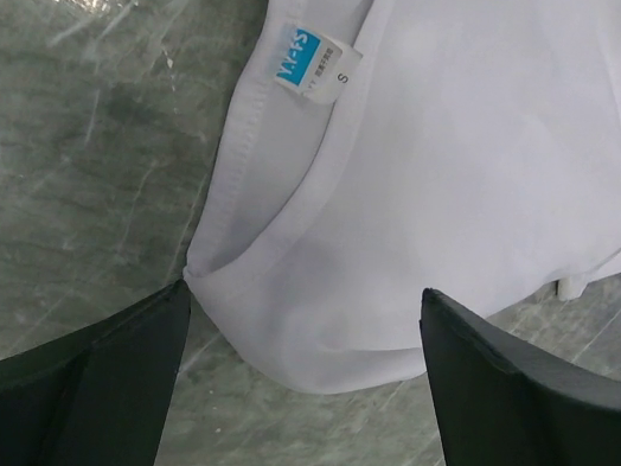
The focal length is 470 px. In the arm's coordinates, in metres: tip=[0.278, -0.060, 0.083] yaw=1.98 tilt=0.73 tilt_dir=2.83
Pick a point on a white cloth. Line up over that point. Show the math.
White cloth: pixel (509, 146)
Where the gripper would land: (227, 231)
Error right in the picture ≈ 0.147 m
Error up in the picture ≈ 0.031 m
Picture right, in the arm's axes = (cos(yaw), sin(yaw)) = (cos(1.98), sin(1.98)) = (-0.398, 0.917)
Picture up, in the arm's axes = (-sin(yaw), cos(yaw)) = (-0.917, -0.398)
Move = error right × picture right + error up × picture up = 0.147 × (-0.398, 0.917) + 0.031 × (-0.917, -0.398) = (-0.087, 0.122) m
New position = tip + move = (0.278, -0.060) + (-0.087, 0.122) = (0.191, 0.062) m
Length of the move = √((-0.087)² + 0.122²) = 0.150 m
Lined up already (within 0.02 m)? 0.150 ≥ 0.02, so no
